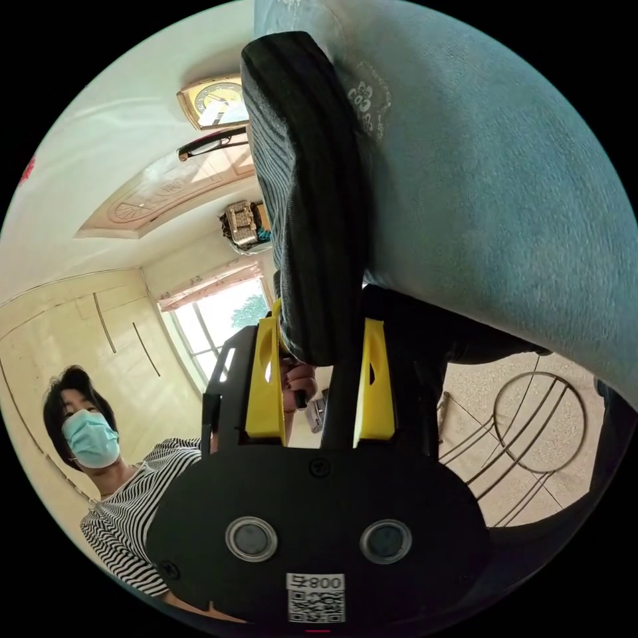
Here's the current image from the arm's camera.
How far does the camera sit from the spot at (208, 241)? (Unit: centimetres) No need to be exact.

Roughly 279 cm

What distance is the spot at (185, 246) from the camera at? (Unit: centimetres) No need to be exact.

Roughly 271 cm

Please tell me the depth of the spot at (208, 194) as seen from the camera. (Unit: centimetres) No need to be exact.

Roughly 161 cm

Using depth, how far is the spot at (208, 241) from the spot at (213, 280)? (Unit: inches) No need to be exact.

Roughly 29 in

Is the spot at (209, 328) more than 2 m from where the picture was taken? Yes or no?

Yes

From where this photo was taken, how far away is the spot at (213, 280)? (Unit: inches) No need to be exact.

Roughly 119 in

